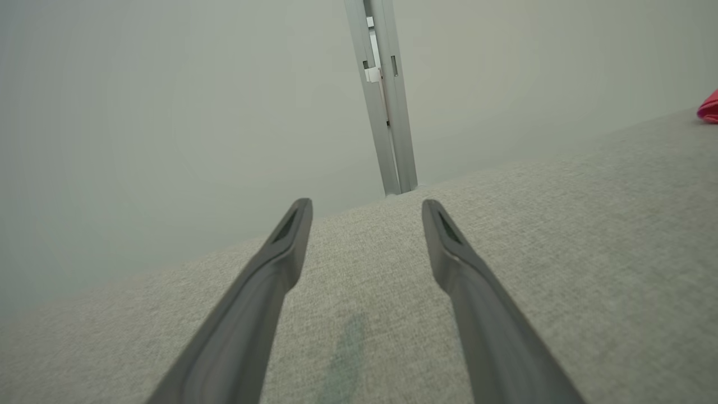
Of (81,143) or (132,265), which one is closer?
(81,143)

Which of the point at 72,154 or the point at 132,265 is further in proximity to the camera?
the point at 132,265

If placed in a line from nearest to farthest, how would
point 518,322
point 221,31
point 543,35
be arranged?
point 518,322 < point 221,31 < point 543,35

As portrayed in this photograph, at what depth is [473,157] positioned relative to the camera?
1.986 feet

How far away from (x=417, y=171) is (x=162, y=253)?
525 mm

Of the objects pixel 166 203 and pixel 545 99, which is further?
pixel 545 99

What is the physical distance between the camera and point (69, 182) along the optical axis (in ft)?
1.419

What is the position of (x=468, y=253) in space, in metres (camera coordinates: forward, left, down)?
(0.080, -0.032, 0.017)

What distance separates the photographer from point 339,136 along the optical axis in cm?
51.8

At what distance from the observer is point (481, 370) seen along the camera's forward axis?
59 millimetres

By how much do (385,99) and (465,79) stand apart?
168mm

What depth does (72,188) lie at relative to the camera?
0.437m

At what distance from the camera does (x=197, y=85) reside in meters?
0.433

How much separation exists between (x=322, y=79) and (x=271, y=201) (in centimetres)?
24.3

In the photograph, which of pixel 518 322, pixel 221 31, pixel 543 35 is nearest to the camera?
pixel 518 322

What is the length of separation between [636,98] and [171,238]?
1.131 m

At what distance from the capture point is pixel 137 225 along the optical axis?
483mm

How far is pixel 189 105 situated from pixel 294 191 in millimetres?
226

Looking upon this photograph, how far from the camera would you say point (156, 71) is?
41.3cm

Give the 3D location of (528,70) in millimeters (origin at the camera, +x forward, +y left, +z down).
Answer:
(566, -359, -260)

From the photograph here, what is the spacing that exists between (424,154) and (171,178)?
0.478 m

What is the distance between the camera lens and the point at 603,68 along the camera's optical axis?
2.009 ft

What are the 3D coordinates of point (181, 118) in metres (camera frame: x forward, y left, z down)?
(0.444, 0.289, -0.124)
